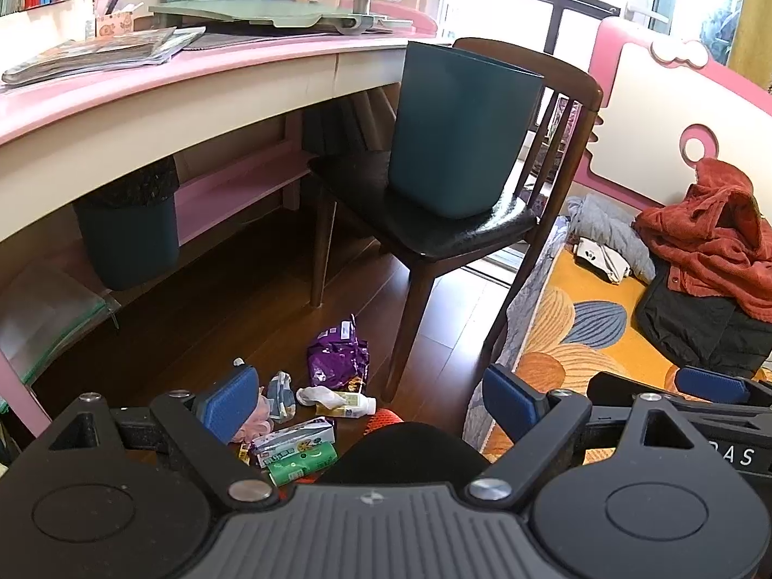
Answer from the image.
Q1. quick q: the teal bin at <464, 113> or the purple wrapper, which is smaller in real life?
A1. The purple wrapper.

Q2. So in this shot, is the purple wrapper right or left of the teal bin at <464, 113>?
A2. Left.

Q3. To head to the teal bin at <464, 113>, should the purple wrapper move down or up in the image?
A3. Up.

